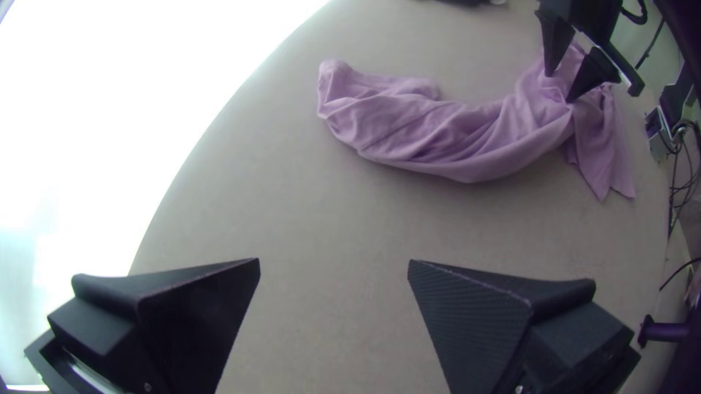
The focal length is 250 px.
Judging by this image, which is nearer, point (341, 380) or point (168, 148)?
point (341, 380)

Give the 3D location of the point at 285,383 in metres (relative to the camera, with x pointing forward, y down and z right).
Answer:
(0.203, 0.183, -0.047)

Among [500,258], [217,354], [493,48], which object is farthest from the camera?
[493,48]

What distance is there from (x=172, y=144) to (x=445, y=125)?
14.19 inches

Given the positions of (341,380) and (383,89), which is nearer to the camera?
(341,380)

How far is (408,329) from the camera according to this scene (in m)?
0.196

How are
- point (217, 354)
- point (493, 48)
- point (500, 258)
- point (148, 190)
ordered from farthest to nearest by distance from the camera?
1. point (148, 190)
2. point (493, 48)
3. point (500, 258)
4. point (217, 354)

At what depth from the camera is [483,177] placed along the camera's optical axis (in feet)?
0.632

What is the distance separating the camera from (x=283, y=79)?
0.979ft

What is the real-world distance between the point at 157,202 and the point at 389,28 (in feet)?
1.354

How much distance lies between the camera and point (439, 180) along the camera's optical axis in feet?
0.738

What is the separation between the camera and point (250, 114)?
0.963ft

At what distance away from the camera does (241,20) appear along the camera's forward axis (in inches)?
13.66

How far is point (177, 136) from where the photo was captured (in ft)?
1.050

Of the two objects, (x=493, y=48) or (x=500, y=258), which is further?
(x=493, y=48)

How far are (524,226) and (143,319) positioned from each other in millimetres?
276

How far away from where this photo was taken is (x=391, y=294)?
208 mm

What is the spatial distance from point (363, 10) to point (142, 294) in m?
0.431

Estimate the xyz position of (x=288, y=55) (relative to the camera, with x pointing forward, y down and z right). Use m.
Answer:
(0.310, -0.207, -0.063)

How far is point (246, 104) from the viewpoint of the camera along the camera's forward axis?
0.300 m

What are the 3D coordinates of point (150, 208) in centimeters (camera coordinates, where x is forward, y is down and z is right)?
(29.9, 1.0, -26.8)

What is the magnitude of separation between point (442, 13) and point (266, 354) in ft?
1.681

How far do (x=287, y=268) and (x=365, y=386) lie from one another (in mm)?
139
